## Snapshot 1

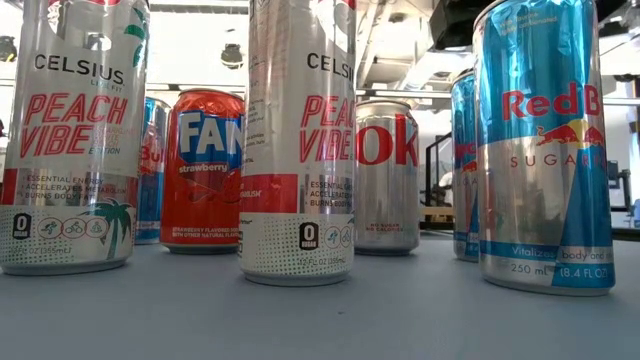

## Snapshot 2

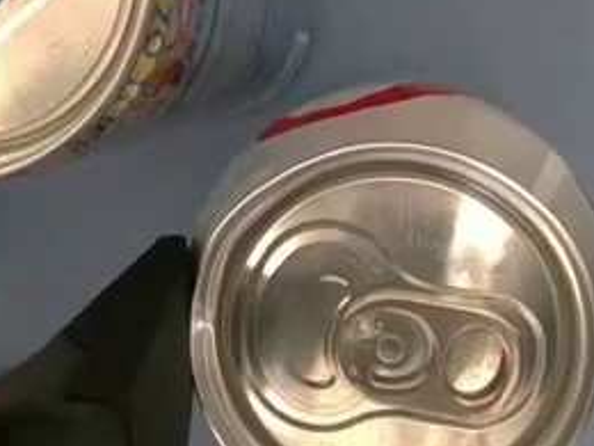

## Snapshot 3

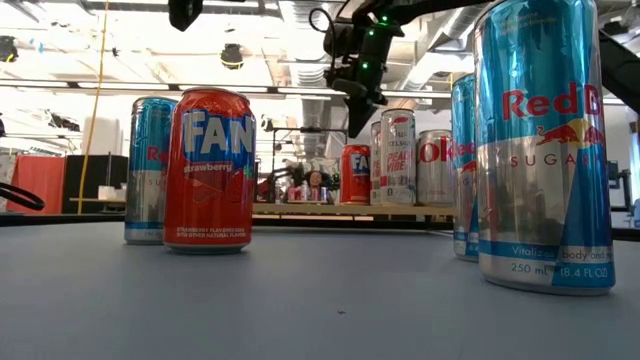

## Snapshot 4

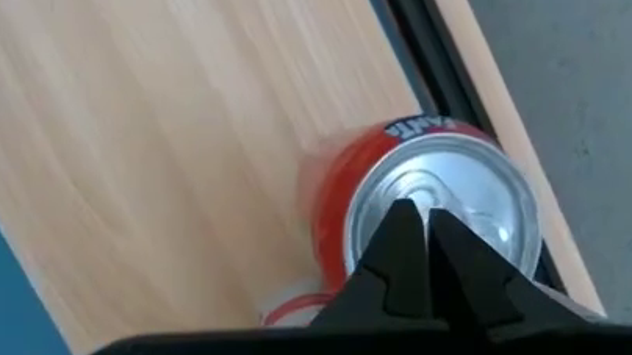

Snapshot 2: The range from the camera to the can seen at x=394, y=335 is 0.099 m.
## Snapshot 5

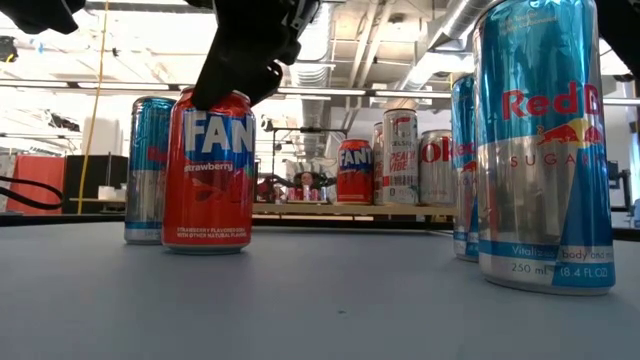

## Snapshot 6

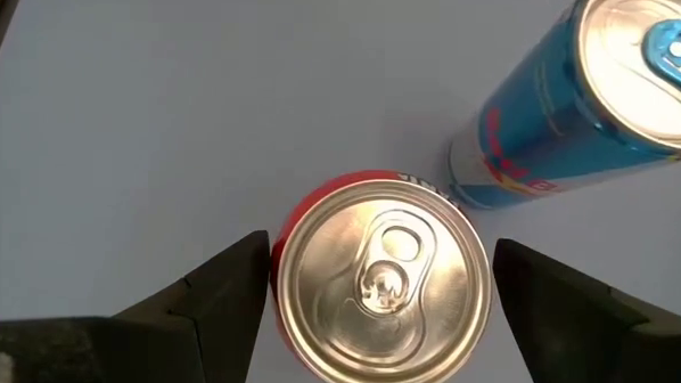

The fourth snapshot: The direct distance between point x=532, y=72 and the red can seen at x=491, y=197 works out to 1.119 m.
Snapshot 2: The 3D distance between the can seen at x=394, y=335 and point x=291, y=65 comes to 0.114 m.
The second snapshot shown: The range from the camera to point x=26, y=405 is 0.064 m.
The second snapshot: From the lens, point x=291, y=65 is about 0.197 m away.
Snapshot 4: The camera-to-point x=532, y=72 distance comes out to 1.122 m.
